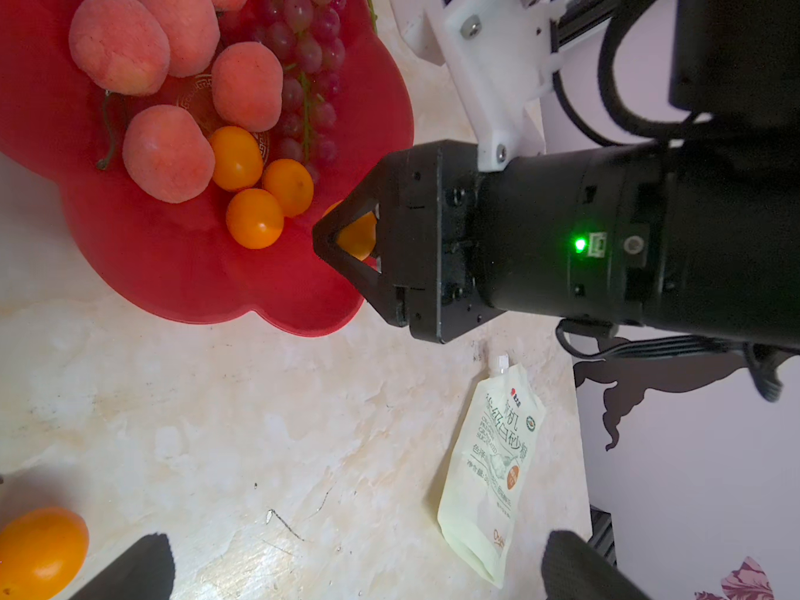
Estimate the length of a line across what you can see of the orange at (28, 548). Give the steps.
Actual size ≈ 3.2 cm
Endpoints: (6, 526), (66, 586)
Apparent size = √((66 - 6)² + (586 - 526)²) = 85 px
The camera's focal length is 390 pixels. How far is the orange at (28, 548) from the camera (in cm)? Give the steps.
Depth = focal length · actual size / apparent size = 390 · 3.2 / 85 = 14.7 cm
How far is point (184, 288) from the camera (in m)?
0.184
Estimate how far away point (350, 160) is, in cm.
28.1
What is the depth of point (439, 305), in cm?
13.9
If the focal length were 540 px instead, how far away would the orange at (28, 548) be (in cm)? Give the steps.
Depth = focal length · actual size / apparent size = 540 · 3.2 / 85 = 20.3 cm
